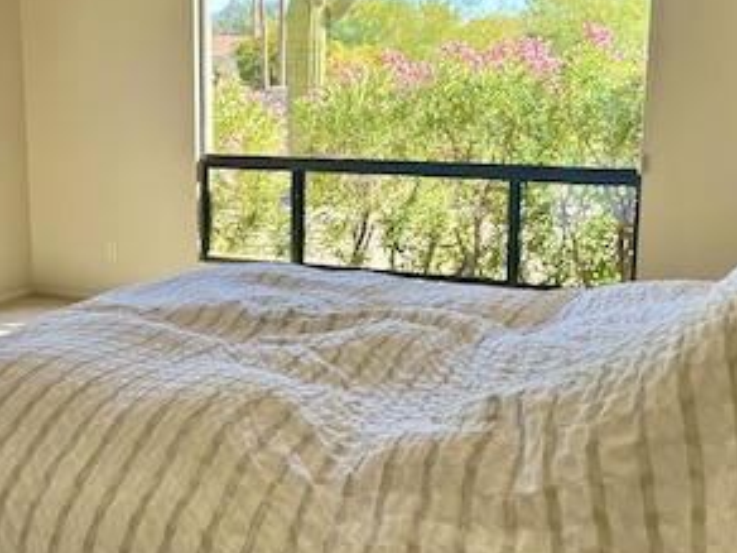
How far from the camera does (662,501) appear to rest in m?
1.24

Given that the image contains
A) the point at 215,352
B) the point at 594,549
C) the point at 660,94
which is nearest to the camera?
the point at 594,549

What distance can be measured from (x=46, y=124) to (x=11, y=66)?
36 centimetres

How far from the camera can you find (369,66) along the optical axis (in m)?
4.71

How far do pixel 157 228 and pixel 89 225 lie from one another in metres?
0.44

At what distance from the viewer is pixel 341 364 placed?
1.93 m

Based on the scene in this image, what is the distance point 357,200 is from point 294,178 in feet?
1.12

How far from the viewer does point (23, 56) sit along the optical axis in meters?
5.30

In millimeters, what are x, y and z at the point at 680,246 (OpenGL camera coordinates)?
(1273, 127, -4342)

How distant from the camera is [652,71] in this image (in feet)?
14.0

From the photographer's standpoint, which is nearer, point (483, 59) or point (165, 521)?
point (165, 521)

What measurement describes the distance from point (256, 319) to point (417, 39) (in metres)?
2.70

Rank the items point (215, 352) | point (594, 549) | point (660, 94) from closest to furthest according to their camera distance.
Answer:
1. point (594, 549)
2. point (215, 352)
3. point (660, 94)

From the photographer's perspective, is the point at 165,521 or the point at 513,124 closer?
the point at 165,521

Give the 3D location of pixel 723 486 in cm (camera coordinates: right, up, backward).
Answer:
(40, -24, -122)

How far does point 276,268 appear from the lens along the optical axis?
2.72 metres

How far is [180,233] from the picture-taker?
16.9 feet

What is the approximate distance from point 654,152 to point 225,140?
2041 mm

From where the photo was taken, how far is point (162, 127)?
5.09 m

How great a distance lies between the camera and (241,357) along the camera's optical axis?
190 centimetres

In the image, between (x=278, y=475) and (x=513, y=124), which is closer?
(x=278, y=475)

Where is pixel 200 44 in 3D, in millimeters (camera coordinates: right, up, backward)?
(-845, 1165, -4992)

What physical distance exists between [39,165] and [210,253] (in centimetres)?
115
